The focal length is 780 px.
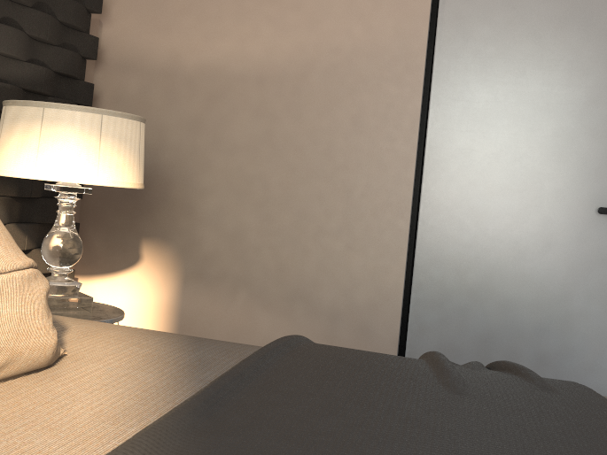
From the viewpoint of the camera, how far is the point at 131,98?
3.48 metres

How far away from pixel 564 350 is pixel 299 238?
1.17 meters

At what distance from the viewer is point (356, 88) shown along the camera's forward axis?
3.25 meters

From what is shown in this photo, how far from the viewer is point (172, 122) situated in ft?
11.3

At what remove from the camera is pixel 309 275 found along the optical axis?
10.8 feet

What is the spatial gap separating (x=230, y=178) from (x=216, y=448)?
2.60m

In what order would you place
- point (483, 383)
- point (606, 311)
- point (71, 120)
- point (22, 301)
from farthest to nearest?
point (606, 311) → point (71, 120) → point (483, 383) → point (22, 301)

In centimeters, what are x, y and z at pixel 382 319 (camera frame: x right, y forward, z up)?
(33, 324, -38)

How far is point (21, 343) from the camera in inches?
40.9

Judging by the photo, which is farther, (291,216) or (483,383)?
(291,216)

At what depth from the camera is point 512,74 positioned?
10.3 ft

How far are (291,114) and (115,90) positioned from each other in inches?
32.2

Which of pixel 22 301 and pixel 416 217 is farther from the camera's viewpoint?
pixel 416 217

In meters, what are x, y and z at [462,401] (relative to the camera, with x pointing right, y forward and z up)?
(0.23, 1.14, -0.25)

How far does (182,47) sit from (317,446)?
281 cm

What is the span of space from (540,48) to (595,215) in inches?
28.2

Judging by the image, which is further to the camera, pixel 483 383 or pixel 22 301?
pixel 483 383

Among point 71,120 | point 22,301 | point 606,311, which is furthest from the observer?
point 606,311

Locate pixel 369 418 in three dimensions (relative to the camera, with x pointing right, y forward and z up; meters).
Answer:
(0.08, 1.00, -0.24)

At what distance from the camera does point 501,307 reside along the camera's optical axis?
318cm

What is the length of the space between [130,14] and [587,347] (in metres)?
2.41

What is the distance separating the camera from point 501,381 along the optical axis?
1.34 metres

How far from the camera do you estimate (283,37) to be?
3312 millimetres
